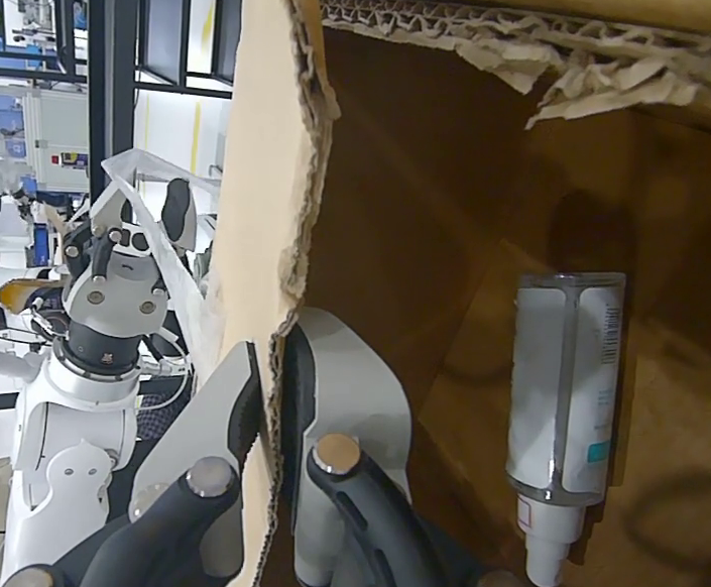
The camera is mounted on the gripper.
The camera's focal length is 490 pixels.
The z-distance from the camera to the bottle near (566, 391) is 19.7 centimeters.
The distance between the lens and point (451, 378) is 29.0 centimeters.
Measured from the camera, the farther of point (562, 304) and point (368, 491) is point (562, 304).
From the viewpoint of this photo, point (493, 328) is 26.9 centimeters away.
For point (507, 542) versus point (480, 570), the deeper object is point (507, 542).
By my estimate, point (206, 489) is 7.3 centimeters from the camera.
The straight-line distance between point (562, 304) and point (480, 570) is 14.2 centimeters.
Going straight from point (451, 378) to the bottle near (566, 391) covers 9.7 centimeters.
